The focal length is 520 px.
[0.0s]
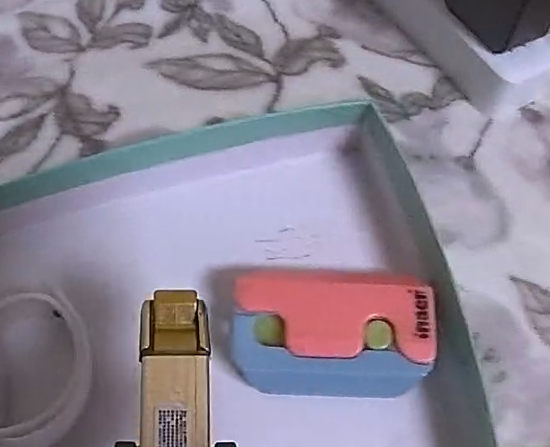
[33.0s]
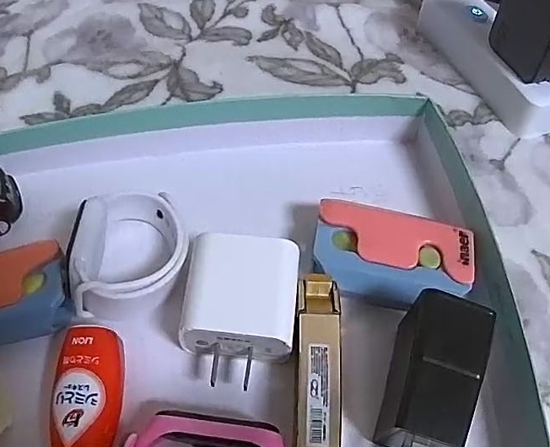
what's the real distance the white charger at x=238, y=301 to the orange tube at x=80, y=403 Around 69 mm
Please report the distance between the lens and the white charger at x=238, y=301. Around 188 mm
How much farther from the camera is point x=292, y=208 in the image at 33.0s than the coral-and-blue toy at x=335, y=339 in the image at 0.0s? 77 mm
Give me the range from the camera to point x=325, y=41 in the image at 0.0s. Around 260 mm
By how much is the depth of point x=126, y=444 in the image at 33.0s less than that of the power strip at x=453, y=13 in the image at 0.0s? 69 mm
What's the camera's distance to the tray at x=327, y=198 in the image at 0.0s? Around 217 mm
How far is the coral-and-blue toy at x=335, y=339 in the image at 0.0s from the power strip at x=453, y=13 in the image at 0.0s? Around 172 mm
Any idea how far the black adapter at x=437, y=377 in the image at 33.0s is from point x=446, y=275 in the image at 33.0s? Around 57 mm
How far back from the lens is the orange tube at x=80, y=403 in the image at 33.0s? Around 169 mm
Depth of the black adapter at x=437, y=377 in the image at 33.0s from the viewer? Around 164 mm
